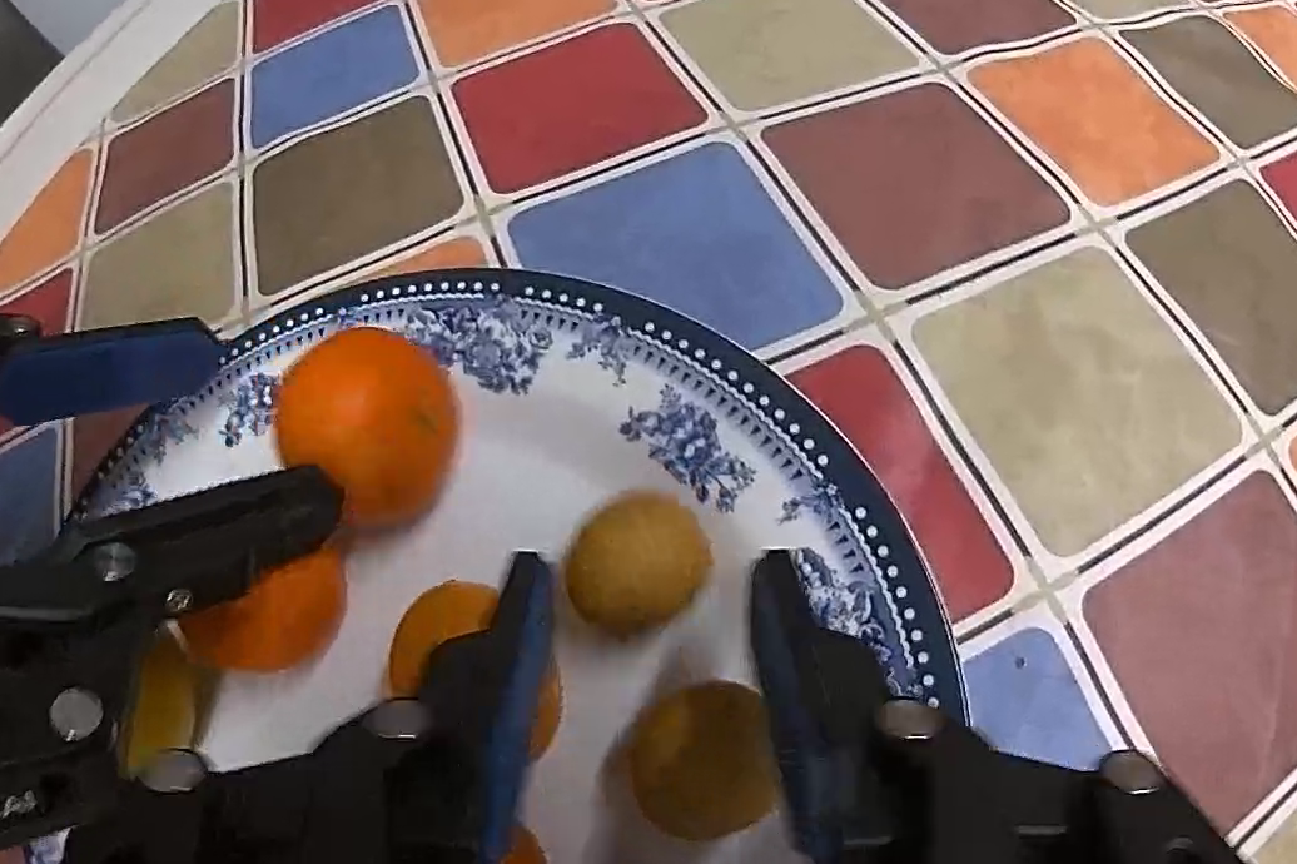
Would it be a mistake to describe the small brown speckled round fruit seen at [641, 557] as being to the right of the orange seen at [363, 411] in this photo? -> no
If the orange seen at [363, 411] were pushed a little toward the left edge of the frame, would it get farther from the centre? -> yes
If you index the photo as a matrix with rows counted from the top, does the small brown speckled round fruit seen at [641, 557] sit in an earlier row than the orange seen at [363, 411]? -> no
